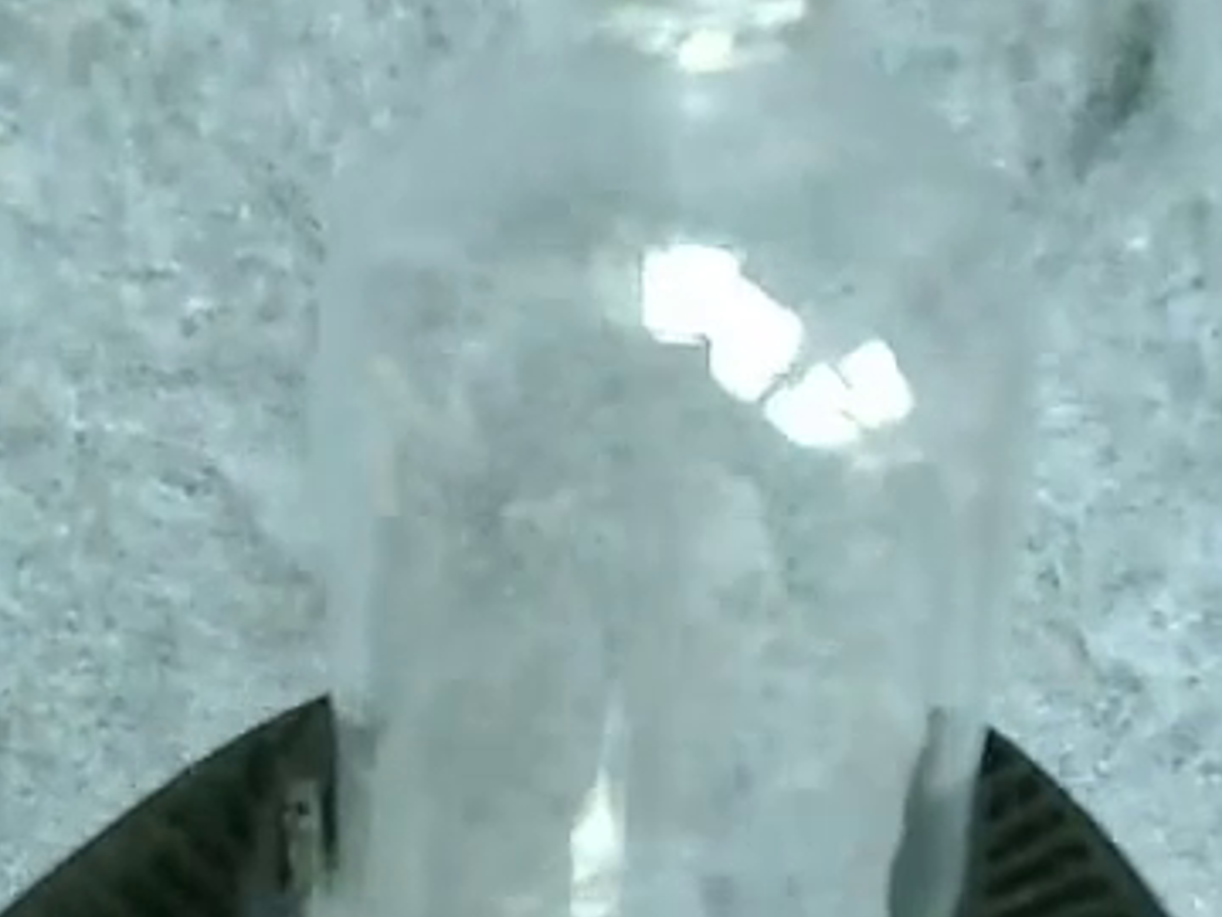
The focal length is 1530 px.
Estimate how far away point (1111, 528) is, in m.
0.159
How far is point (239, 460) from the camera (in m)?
0.160
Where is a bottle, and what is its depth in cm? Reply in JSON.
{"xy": [677, 307], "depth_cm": 13.8}
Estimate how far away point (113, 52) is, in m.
0.140
